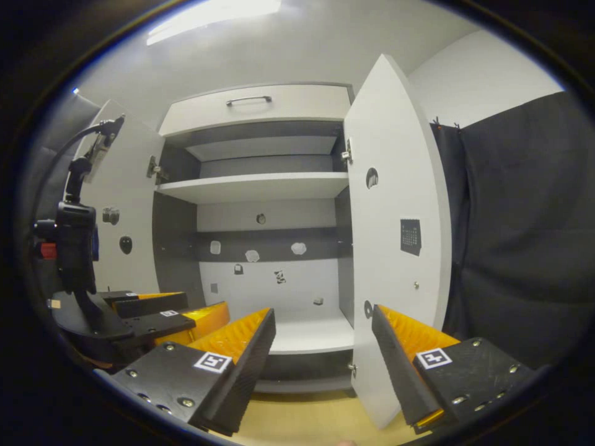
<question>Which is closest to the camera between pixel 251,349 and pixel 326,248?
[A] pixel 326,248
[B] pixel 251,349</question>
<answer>B</answer>
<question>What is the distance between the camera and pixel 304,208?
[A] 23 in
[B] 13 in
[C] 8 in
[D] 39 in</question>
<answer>A</answer>
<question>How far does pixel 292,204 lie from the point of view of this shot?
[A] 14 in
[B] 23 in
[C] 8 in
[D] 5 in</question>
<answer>B</answer>
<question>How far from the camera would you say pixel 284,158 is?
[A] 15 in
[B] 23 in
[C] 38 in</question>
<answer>B</answer>
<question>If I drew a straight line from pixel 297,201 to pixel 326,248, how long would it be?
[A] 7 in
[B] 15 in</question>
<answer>A</answer>
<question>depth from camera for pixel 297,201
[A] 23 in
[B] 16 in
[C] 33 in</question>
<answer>A</answer>
